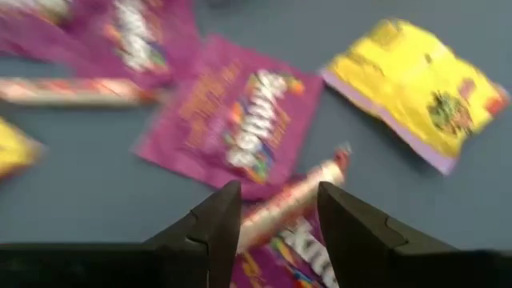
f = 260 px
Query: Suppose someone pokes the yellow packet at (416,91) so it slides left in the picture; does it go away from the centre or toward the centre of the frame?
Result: Toward the centre
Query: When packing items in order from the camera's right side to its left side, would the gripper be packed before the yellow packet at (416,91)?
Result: No
